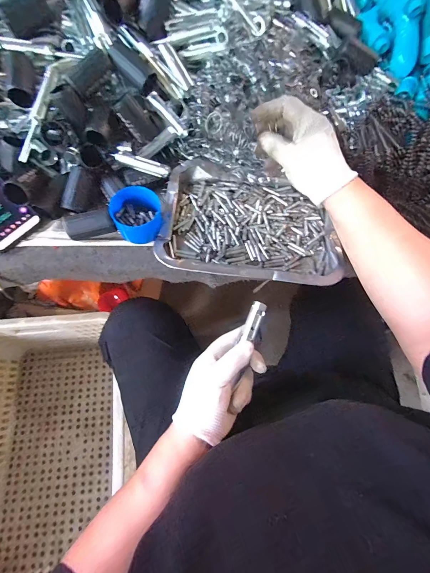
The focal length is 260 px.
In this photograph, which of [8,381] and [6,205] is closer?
[6,205]

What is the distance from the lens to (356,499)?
24.7 centimetres

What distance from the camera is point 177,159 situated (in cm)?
42.0

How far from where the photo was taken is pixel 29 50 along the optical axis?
37.3cm

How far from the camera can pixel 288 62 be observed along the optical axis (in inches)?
15.64

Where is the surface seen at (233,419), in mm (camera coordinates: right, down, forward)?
(22, 160, 314)

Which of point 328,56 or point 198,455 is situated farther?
point 328,56

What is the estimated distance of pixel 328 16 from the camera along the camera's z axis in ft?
1.518

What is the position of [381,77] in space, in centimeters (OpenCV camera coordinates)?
(30.8, -38.8, 48.8)

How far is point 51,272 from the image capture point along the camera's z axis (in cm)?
37.6

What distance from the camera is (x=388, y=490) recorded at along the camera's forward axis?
242 mm

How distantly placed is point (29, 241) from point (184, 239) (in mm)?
225

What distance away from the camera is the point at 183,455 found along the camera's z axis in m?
0.275

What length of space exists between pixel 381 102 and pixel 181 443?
608 millimetres

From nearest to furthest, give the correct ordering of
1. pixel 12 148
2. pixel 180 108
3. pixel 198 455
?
pixel 198 455, pixel 12 148, pixel 180 108

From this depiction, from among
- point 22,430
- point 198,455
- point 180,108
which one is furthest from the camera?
point 22,430

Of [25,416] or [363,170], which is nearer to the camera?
[363,170]

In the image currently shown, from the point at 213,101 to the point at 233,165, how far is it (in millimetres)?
115

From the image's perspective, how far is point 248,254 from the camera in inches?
14.75

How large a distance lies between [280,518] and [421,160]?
0.491m

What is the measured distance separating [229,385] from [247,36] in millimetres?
484

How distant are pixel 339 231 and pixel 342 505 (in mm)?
284

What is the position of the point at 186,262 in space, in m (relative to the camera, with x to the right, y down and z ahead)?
(-0.038, -0.031, 0.346)
